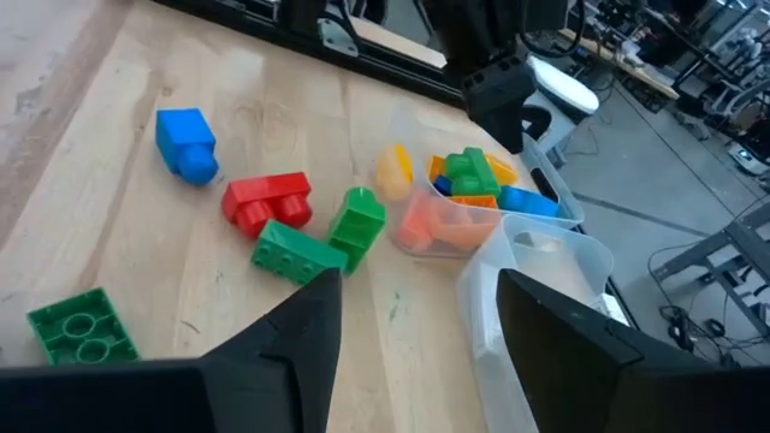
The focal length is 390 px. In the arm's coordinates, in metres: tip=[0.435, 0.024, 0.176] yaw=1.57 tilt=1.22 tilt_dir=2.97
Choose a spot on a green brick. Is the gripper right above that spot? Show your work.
Green brick: pixel (81, 332)
Where the gripper would land: below the picture
Gap right in the picture ≈ -0.118 m
Gap up in the picture ≈ 0.038 m
Picture right, in the arm's axes = (cos(yaw), sin(yaw)) = (cos(1.57), sin(1.57)) = (0.001, 1.000)
Picture up, in the arm's axes = (-sin(yaw), cos(yaw)) = (-1.000, 0.001)
Move = gap right · picture right + gap up · picture up = -0.118 · (0.001, 1.000) + 0.038 · (-1.000, 0.001) = (-0.038, -0.118) m
New position = tip + move = (0.435, 0.024) + (-0.038, -0.118) = (0.397, -0.094) m
Length of the move = √((-0.038)² + (-0.118)²) = 0.124 m
Lined up (within 0.02 m)? 0.124 ≥ 0.02, so no
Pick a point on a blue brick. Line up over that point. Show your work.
Blue brick: pixel (185, 140)
Where the gripper would land: below the picture
Gap right in the picture ≈ -0.120 m
Gap up in the picture ≈ 0.183 m
Picture right, in the arm's axes = (cos(yaw), sin(yaw)) = (cos(1.57), sin(1.57)) = (0.001, 1.000)
Picture up, in the arm's axes = (-sin(yaw), cos(yaw)) = (-1.000, 0.001)
Move = gap right · picture right + gap up · picture up = -0.120 · (0.001, 1.000) + 0.183 · (-1.000, 0.001) = (-0.183, -0.120) m
New position = tip + move = (0.435, 0.024) + (-0.183, -0.120) = (0.252, -0.096) m
Length of the move = √((-0.183)² + (-0.120)²) = 0.219 m
Lined up before moving (within 0.02 m)? 0.219 ≥ 0.02, so no
